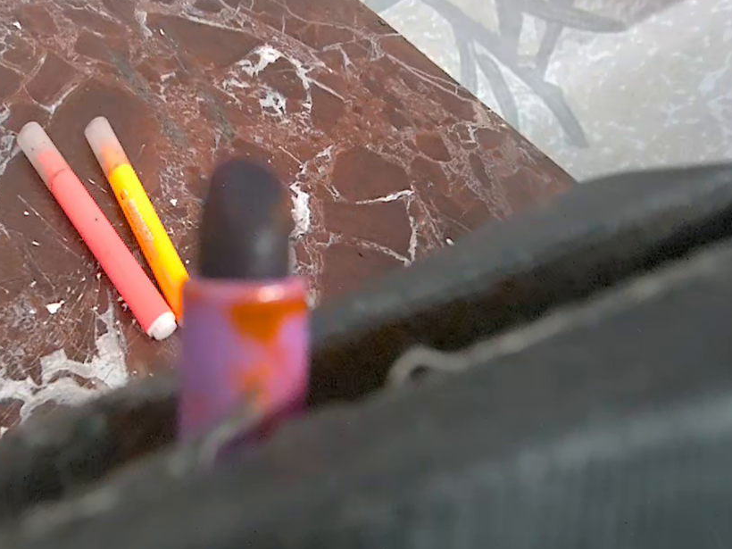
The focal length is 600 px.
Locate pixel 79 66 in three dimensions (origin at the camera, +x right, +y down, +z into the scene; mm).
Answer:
(-184, -125, 359)

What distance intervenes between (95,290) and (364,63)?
339mm

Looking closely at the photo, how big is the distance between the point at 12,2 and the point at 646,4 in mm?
516

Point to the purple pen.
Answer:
(246, 356)

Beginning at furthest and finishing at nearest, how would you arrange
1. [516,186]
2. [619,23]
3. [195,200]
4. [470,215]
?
[619,23], [516,186], [470,215], [195,200]

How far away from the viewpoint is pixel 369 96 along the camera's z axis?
0.505m

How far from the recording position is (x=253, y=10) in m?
0.503

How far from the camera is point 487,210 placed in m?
0.486

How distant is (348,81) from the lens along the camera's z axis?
506 mm

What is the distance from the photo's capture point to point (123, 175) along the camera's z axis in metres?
0.309

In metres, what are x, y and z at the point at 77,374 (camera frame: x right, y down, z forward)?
(-0.128, 0.041, 0.244)

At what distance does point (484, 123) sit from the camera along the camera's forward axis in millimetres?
572

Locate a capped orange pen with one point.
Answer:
[139, 213]

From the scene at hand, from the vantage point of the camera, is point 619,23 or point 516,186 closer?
point 516,186

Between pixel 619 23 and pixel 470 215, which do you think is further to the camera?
pixel 619 23

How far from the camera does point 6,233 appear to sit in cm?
26.5

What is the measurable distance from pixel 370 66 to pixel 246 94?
0.477ft

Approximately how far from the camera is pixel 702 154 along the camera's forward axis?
2.010ft

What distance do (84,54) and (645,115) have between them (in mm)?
498
